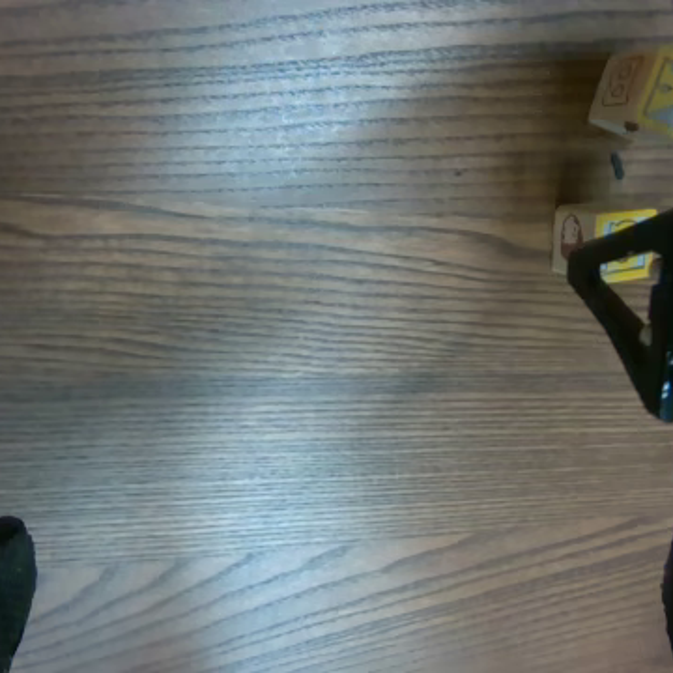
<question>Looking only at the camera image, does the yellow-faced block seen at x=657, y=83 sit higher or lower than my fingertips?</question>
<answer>higher</answer>
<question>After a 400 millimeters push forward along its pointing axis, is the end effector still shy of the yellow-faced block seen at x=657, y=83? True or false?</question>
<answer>false</answer>
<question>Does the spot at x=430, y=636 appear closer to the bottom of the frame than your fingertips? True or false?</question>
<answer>true</answer>
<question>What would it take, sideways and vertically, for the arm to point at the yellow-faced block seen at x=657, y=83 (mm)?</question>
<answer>123 right / 58 up</answer>
